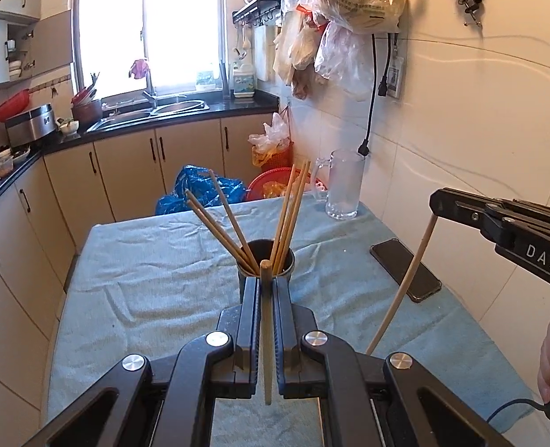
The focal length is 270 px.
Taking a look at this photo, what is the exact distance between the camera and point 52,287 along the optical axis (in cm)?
107.2

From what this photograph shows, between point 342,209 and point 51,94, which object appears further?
point 51,94

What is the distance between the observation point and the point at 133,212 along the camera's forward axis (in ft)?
4.928

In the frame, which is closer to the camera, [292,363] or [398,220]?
[292,363]

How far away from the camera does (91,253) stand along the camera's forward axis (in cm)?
50.7

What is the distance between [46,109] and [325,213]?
1633 millimetres

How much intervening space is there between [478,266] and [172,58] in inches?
82.59

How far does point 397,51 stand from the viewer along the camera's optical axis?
1.867 ft

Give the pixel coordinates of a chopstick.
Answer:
(267, 344)

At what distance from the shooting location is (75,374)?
276 millimetres

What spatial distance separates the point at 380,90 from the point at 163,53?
1.669 metres

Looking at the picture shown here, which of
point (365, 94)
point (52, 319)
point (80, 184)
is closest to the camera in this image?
point (365, 94)

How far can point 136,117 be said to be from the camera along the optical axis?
1.397m

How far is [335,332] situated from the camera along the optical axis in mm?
386

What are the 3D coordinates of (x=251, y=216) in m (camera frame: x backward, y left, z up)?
(-0.645, 0.055, 0.016)

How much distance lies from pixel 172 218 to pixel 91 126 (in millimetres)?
1268

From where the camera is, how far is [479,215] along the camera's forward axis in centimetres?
13.2

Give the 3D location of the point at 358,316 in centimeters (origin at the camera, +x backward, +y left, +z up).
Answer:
(-41.0, -13.5, -15.1)

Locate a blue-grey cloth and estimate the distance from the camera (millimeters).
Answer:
(145, 273), 474 millimeters
